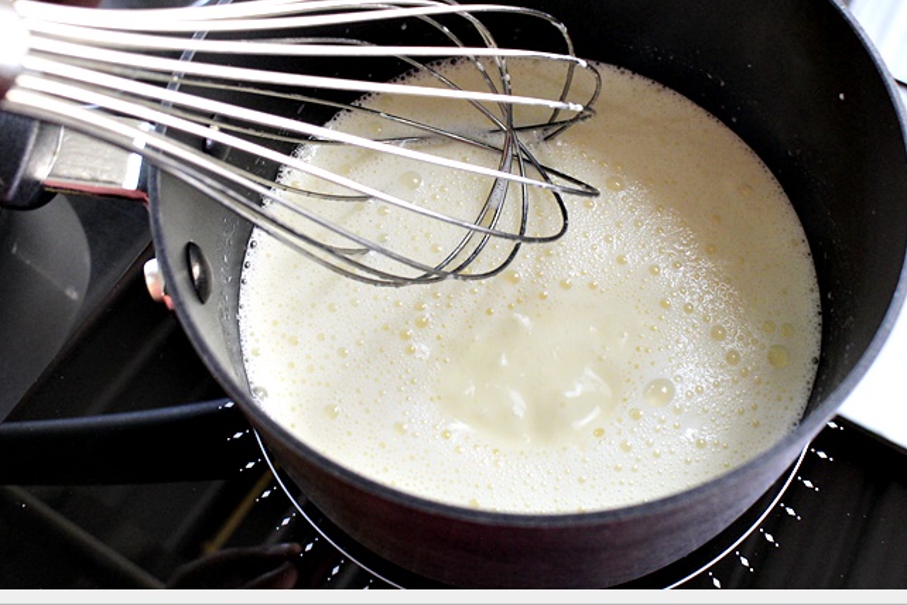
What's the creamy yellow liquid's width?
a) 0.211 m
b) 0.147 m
b) 0.147 m
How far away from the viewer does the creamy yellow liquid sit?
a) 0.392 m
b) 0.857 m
a) 0.392 m
